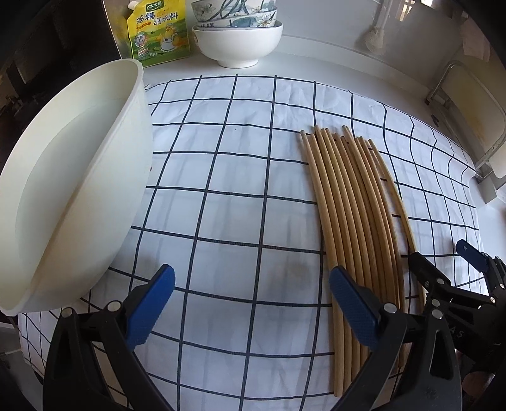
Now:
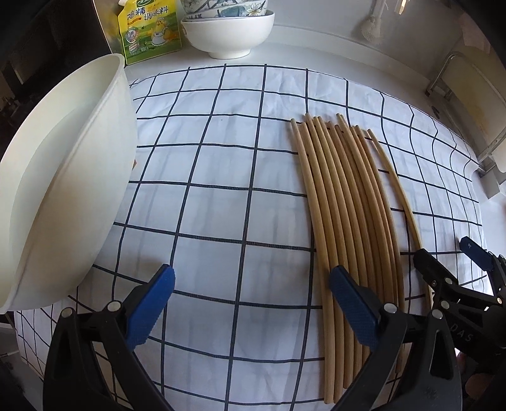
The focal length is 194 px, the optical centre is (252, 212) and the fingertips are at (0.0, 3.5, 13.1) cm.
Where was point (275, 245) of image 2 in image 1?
[288, 248]
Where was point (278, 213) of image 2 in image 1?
[291, 219]
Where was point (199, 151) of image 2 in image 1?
[214, 160]
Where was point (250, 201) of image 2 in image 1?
[265, 207]
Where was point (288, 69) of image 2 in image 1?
[297, 81]
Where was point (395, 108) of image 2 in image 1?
[396, 119]
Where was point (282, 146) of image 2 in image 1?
[293, 156]
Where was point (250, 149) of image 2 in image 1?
[264, 159]
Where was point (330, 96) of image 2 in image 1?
[336, 108]
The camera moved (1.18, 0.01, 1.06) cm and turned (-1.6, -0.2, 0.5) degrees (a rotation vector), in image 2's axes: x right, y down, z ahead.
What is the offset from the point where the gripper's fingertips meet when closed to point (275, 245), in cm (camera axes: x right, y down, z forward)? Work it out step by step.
Match in image 1: (288, 248)
Lens distortion: small
Corrected for the turn = (288, 248) rotated by (1.6, 0.2, -0.5) degrees = (289, 242)
Shift in x = 289 − 275 = 14 px
Pixels from centre = 289 − 252 = 37 px
Depth = (focal length × move right − pixels from centre × move ahead) / shift = (194 × 1.18 − 37 × 1.06) / 14 = (228.92 − 39.22) / 14 = 189.7 / 14 = 13.5 cm
Right of the camera = (x − centre x) × depth / focal length = (275 − 252) × 13.5 / 194 = 1.6 cm
Down from the camera = (y − centre y) × depth / focal length = (245 − 212) × 13.5 / 194 = 2.3 cm
From the fingertips = (right, down, depth) − fingertips = (1.6, 2.3, 13.5) − (0.0, 3.5, 13.1) = (1.6, -1.2, 0.4) cm
If I closed now, would that point be between the fingertips? maybe
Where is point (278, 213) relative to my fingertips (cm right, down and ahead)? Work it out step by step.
Match in image 1: (291, 219)
Lens distortion: small
Corrected for the turn = (291, 219) rotated by (1.6, 0.2, -0.5) degrees = (292, 213)
Shift in x = 292 − 278 = 14 px
Pixels from centre = 292 − 252 = 40 px
Depth = (focal length × move right − pixels from centre × move ahead) / shift = (194 × 1.18 − 40 × 1.06) / 14 = (228.92 − 42.4) / 14 = 186.52 / 14 = 13.3 cm
Right of the camera = (x − centre x) × depth / focal length = (278 − 252) × 13.3 / 194 = 1.8 cm
Down from the camera = (y − centre y) × depth / focal length = (213 − 212) × 13.3 / 194 = 0.1 cm
From the fingertips = (right, down, depth) − fingertips = (1.8, 0.1, 13.3) − (0.0, 3.5, 13.1) = (1.8, -3.4, 0.2) cm
If I closed now, would that point be between the fingertips? no
